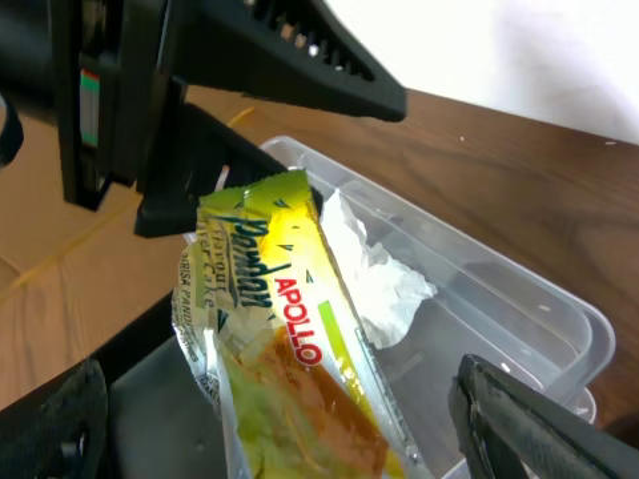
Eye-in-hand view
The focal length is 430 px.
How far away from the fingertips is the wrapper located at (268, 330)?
3.5 cm.

